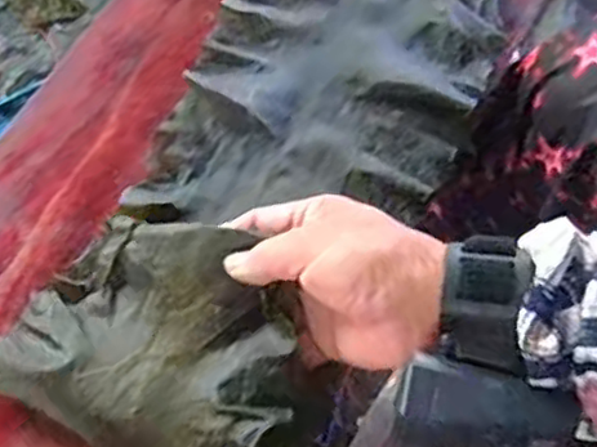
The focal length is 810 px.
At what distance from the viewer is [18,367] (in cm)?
40.7

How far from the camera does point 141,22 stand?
0.546 m

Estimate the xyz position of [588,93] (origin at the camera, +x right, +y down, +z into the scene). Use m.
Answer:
(0.163, -0.073, 0.469)

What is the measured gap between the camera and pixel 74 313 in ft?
1.421

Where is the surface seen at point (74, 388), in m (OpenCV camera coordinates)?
(-0.115, 0.084, 0.406)

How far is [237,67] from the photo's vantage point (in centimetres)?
52.1

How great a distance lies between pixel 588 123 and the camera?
0.473 meters

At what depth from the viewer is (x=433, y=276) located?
354 millimetres

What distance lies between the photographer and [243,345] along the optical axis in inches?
16.46

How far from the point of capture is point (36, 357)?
412 mm

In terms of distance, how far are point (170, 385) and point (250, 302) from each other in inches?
2.34

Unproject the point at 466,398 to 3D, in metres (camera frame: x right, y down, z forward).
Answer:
(0.067, 0.071, 0.329)

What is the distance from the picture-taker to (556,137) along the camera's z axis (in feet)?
1.616
